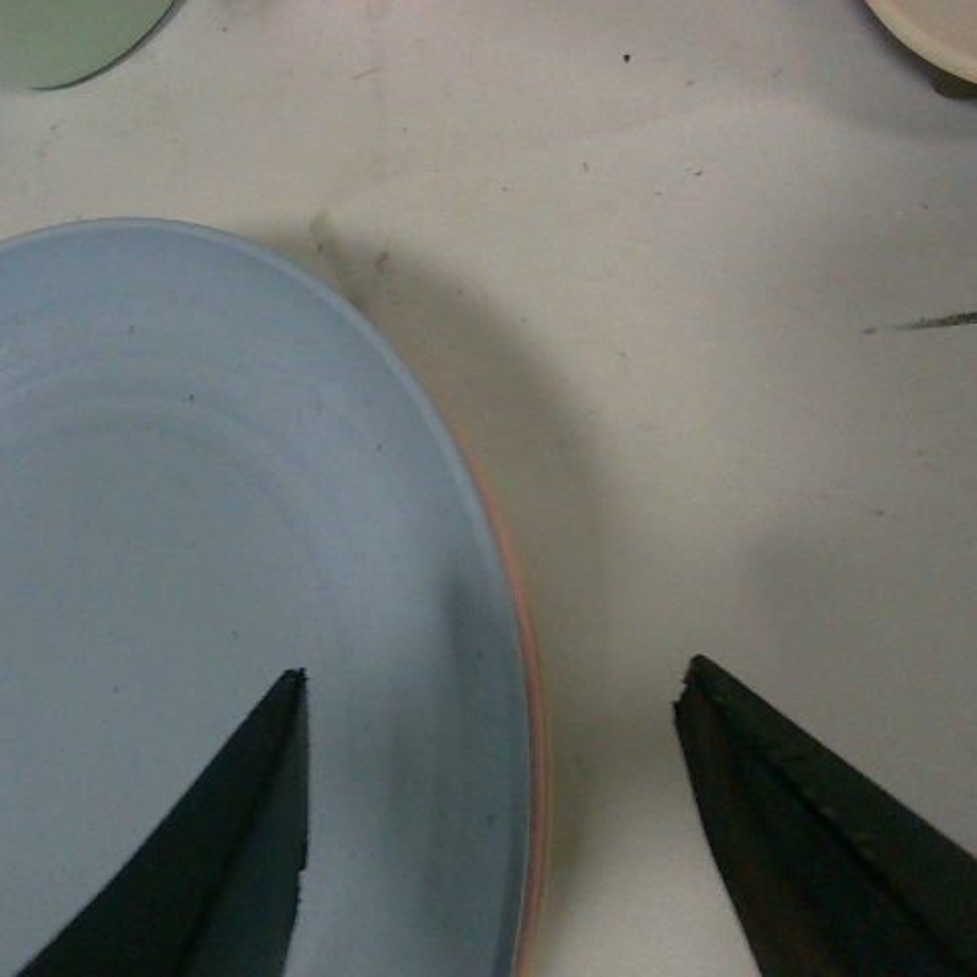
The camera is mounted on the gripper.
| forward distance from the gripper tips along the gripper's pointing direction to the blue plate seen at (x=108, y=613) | 0.07 metres |
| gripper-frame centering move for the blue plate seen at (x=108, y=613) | left 0.07 metres and down 0.05 metres |
